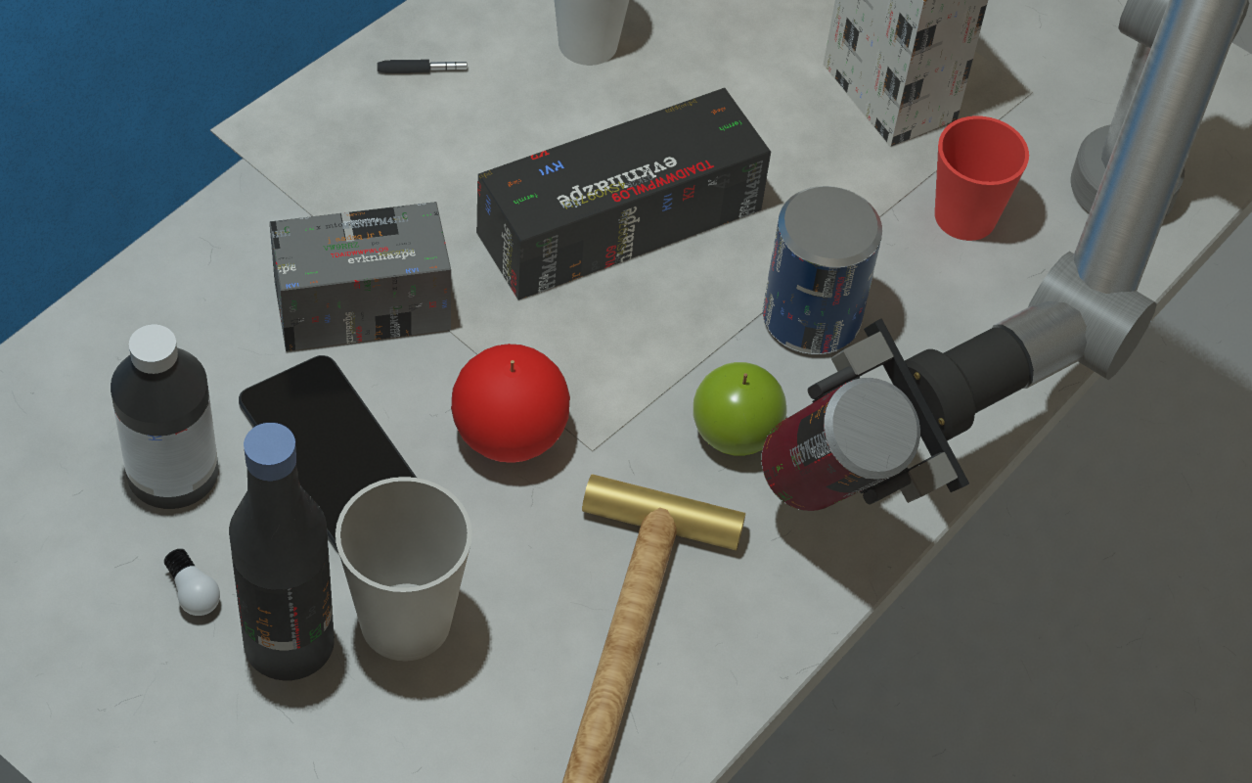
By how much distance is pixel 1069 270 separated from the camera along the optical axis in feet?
5.40

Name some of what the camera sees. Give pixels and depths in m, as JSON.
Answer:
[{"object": "plug", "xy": [417, 66], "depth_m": 1.896}, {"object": "bottle", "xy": [281, 562], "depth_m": 1.469}]

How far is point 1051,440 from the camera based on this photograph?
2.90 m

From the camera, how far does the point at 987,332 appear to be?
1629 millimetres

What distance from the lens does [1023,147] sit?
70.79 inches

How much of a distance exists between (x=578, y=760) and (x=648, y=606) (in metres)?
0.13

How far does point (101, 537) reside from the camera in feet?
5.38

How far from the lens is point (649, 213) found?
1774mm

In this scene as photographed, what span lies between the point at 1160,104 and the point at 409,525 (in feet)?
1.88

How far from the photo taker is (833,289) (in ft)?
5.58

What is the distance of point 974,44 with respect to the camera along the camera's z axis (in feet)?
6.04

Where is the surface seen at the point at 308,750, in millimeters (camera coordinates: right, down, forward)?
(-205, 231, 1555)

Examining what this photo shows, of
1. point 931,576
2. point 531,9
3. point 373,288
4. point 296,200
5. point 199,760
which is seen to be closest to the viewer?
point 199,760

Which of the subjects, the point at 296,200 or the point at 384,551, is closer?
the point at 384,551

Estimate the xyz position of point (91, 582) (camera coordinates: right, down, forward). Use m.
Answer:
(-0.359, 0.128, 1.617)

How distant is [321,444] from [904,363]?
1.345ft

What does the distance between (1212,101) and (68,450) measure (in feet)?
3.09

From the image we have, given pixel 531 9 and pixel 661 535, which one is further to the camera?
pixel 531 9
